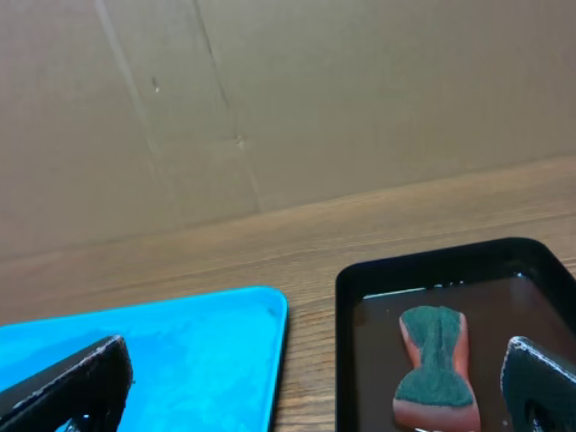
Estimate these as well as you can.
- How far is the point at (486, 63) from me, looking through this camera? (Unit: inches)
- approx. 20.5 in
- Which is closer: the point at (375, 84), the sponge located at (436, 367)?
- the sponge located at (436, 367)
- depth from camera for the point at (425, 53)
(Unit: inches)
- approx. 20.7 in
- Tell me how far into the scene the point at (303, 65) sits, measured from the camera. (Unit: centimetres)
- approx. 55.7 cm
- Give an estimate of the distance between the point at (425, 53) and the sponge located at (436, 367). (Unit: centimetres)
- approx. 43.3 cm
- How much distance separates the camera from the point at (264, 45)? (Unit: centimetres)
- approx. 55.4 cm
